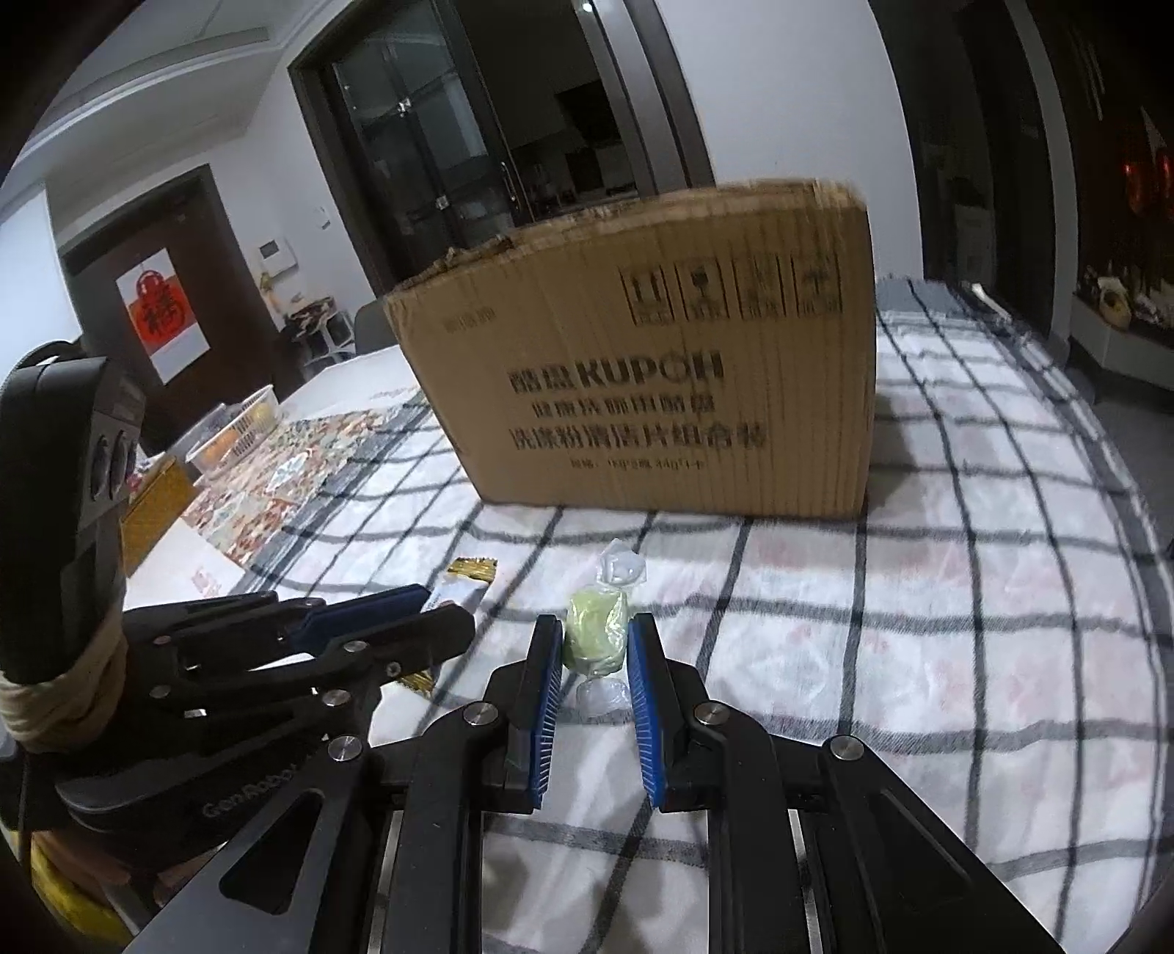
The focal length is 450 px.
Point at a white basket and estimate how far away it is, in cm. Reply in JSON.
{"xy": [234, 442], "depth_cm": 67.9}
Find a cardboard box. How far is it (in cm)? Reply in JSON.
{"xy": [682, 349], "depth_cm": 17.0}
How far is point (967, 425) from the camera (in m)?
0.219
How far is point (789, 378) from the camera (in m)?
0.161
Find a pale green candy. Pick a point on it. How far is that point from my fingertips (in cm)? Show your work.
Where the fingertips would meet: at (597, 630), depth ≈ 12.9 cm
Pale green candy: at (593, 647), depth ≈ 11.9 cm
Forward = object depth − fingertip depth = 11.9 − 12.9 = -1.0 cm
Right of the fingertips ≈ -0.1 cm
Down from the fingertips ≈ 0.2 cm
Total distance = √(forward² + right² + down²) = √((-1.0)² + (-0.1)² + 0.2²) = 1.0 cm
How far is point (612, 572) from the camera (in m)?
0.133
